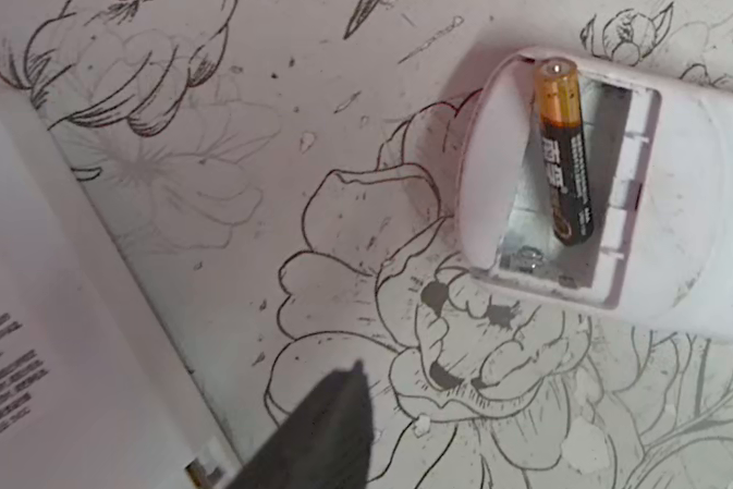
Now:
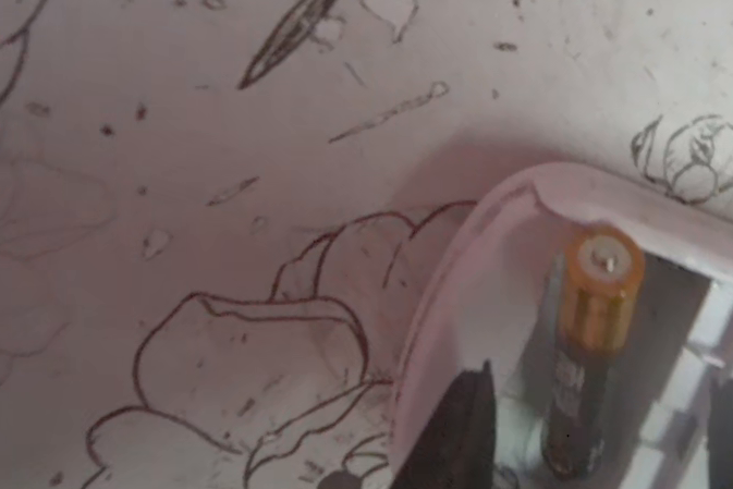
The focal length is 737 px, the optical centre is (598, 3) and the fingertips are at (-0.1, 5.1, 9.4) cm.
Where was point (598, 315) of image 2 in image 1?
[555, 96]
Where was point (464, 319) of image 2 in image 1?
[489, 142]
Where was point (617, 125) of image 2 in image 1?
[569, 25]
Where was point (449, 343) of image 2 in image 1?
[482, 159]
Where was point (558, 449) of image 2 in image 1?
[560, 222]
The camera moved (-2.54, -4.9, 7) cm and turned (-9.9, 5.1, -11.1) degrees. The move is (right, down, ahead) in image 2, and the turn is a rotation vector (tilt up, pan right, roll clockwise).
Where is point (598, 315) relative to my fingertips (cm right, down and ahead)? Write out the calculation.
Match in image 1: (555, 96)
Lens distortion: small
Without the rotation = (555, 96) rotated by (9.9, -5.1, 11.1) degrees = (484, -47)
Disparity in y = -47 - 315 = -362 px
Pixels from centre = -47 - 3 = -50 px
Depth = (focal length * move down - pixels from centre * move ahead) / disparity = (737 * (-4.9) - (-50) * 7) / (-362) = (-3611.3 - (-350)) / (-362) = -3261.3 / (-362) = 9.0 cm
Right of the camera ≈ 0.0 cm
Down from the camera ≈ 3.6 cm
From the fingertips = (right, down, depth) - fingertips = (0.0, 3.6, 9.0) - (-0.1, 5.1, 9.4) = (0.1, -1.5, -0.4) cm
Would the fingertips close on that exact spot? maybe
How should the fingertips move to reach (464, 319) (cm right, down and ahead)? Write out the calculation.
Match in image 1: (489, 142)
Lens distortion: small
Without the rotation = (489, 142) rotated by (9.9, -5.1, 11.1) degrees = (411, -15)
Disparity in y = -15 - 319 = -334 px
Pixels from centre = -15 - 3 = -18 px
Depth = (focal length * move down - pixels from centre * move ahead) / disparity = (737 * (-4.9) - (-18) * 7) / (-334) = (-3611.3 - (-126)) / (-334) = -3485.3 / (-334) = 10.4 cm
Right of the camera ≈ -1.9 cm
Down from the camera ≈ 4.2 cm
From the fingertips = (right, down, depth) - fingertips = (-1.9, 4.2, 10.4) - (-0.1, 5.1, 9.4) = (-1.8, -0.9, 1.0) cm
Would the fingertips close on that exact spot? maybe
